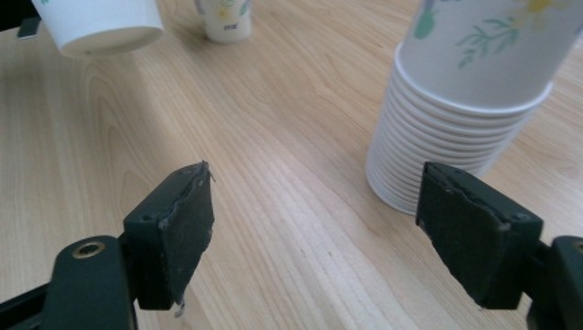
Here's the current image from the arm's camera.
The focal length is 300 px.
depth of point (407,136):
16.0cm
foreground pick, point (513,223) vs point (234,231):
Point (513,223)
est. distance point (234,231) to point (491,294):
15.6cm
point (407,136) ↔ point (513,223) distance:
10.1cm
viewer distance to point (351,197):
21.3cm
point (491,294)-to-point (30,195) depth gap:
15.2cm
